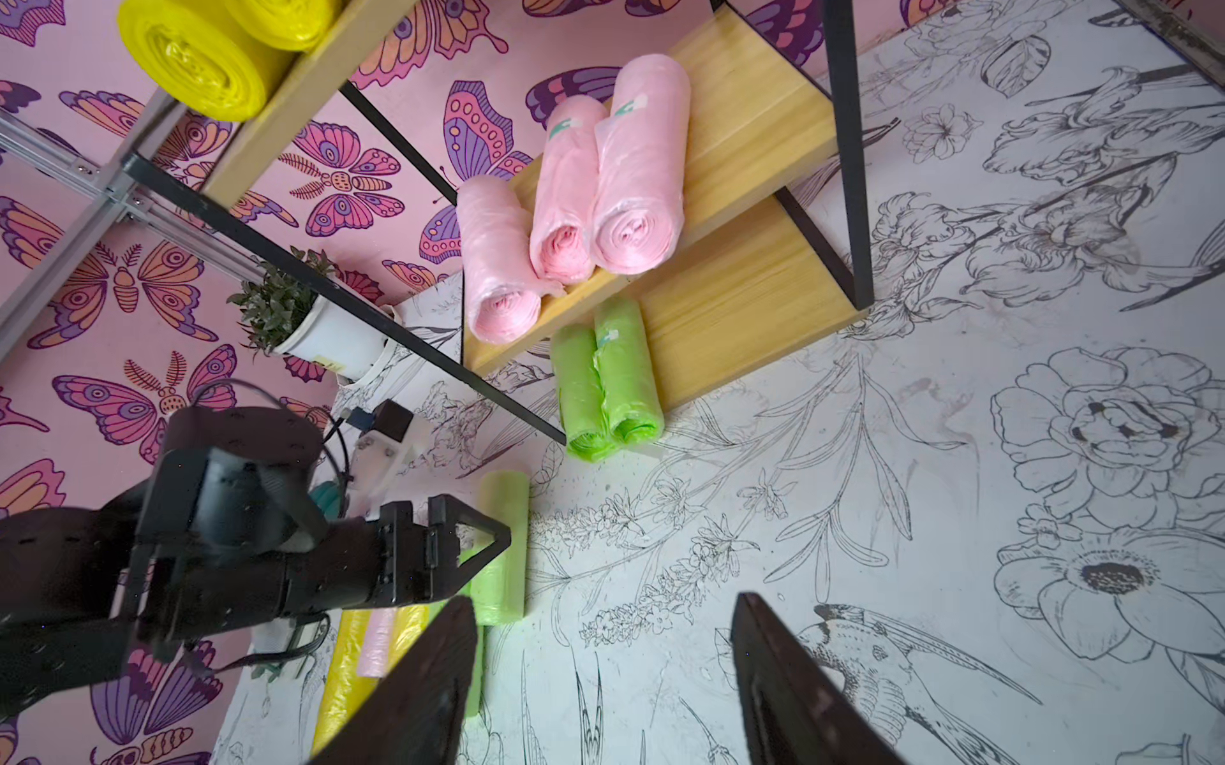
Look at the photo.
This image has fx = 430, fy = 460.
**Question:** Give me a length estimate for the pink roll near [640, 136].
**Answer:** approximately 0.133 m

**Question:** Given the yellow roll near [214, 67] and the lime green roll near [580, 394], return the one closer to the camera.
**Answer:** the yellow roll

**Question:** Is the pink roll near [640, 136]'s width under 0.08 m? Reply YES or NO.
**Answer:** YES

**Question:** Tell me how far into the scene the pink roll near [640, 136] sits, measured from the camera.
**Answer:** approximately 0.252 m

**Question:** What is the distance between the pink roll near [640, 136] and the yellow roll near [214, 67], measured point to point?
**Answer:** approximately 0.207 m

